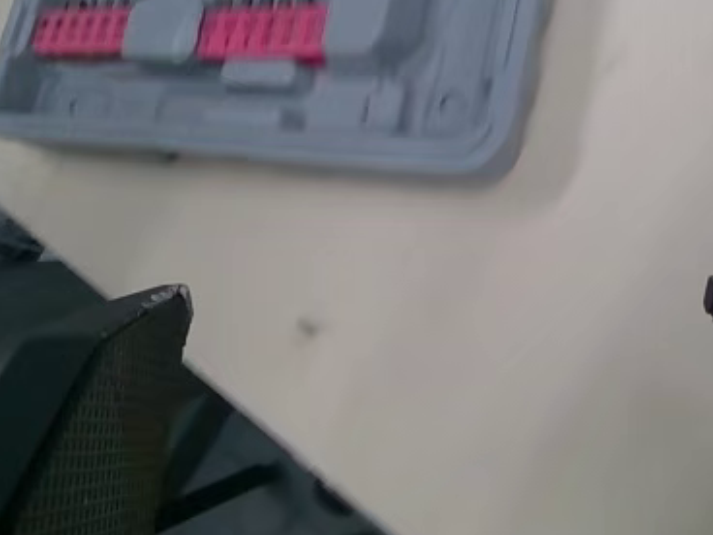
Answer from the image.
Looking at this photo, is pixel column 103, row 437 or pixel column 531, row 479 farther from where the picture was taken? pixel column 531, row 479
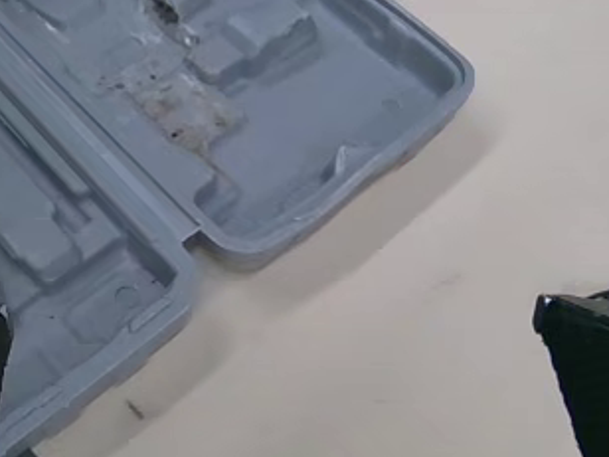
Looking at this photo, is pixel column 370, row 141 or pixel column 30, row 333 farther from where the picture was taken? pixel column 370, row 141
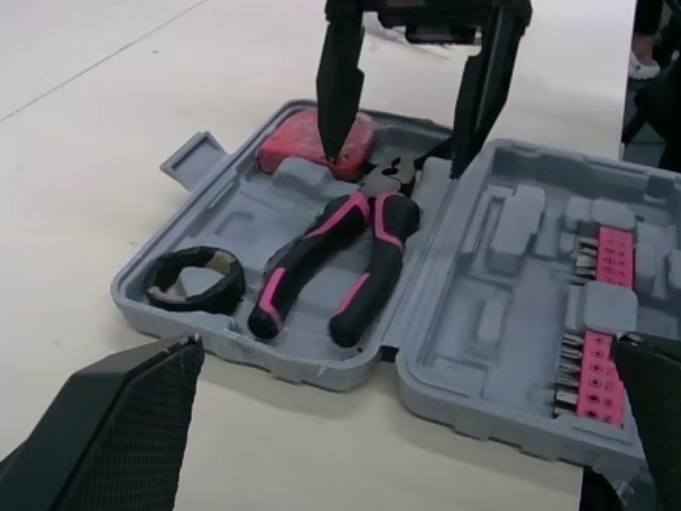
Looking at this photo, is pixel column 644, row 377 or pixel column 125, row 452 farther from where the picture was taken? pixel column 644, row 377
